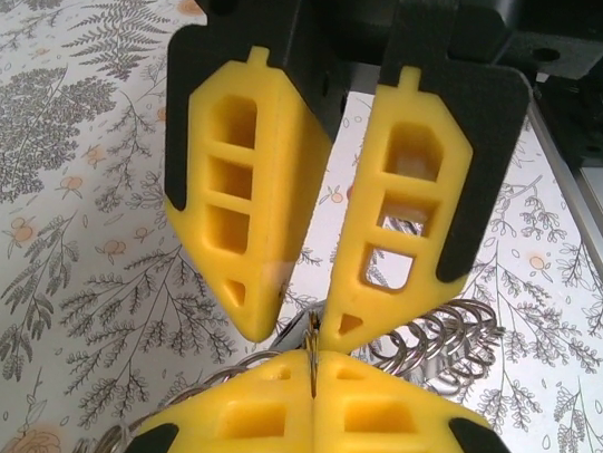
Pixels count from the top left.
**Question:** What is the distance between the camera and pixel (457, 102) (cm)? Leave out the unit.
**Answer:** 7.5

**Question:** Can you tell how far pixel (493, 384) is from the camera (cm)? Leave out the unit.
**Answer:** 23.1

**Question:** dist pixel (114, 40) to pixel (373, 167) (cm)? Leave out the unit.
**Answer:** 42.3

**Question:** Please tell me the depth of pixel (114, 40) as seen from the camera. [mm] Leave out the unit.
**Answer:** 416

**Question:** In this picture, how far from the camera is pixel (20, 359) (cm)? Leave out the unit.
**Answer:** 23.5

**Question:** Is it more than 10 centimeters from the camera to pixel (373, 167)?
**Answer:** no

